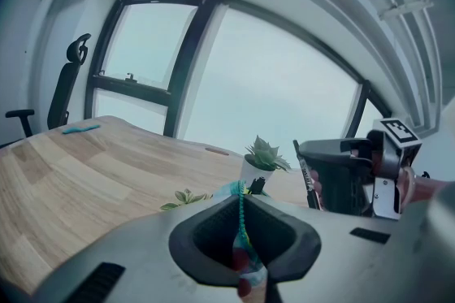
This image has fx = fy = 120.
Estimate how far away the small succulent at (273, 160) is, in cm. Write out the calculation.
Physical size ≈ 13.7 cm
Edges: (250, 147), (289, 169)
Size in the image = sqrt((289 - 250)^2 + (169 - 147)^2) = 45 px
Depth = focal length * physical size / size in the image = 120 * 13.7 / 45 = 36.5 cm
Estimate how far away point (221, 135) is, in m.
0.970
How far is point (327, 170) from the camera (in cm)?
14.6
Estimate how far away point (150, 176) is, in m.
0.286
